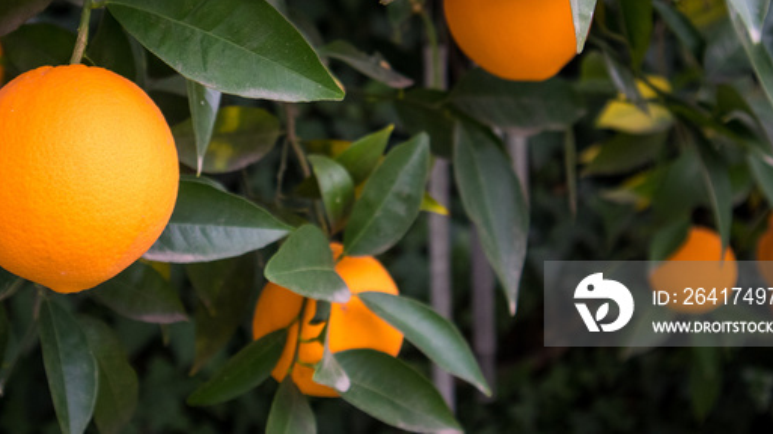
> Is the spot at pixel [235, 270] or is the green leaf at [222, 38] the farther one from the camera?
the spot at pixel [235, 270]
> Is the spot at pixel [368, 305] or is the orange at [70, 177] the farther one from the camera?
the spot at pixel [368, 305]
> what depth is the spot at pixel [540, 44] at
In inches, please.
23.5 inches
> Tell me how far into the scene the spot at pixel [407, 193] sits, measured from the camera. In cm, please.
61.6 centimetres
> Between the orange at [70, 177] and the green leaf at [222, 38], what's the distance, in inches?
3.0 inches
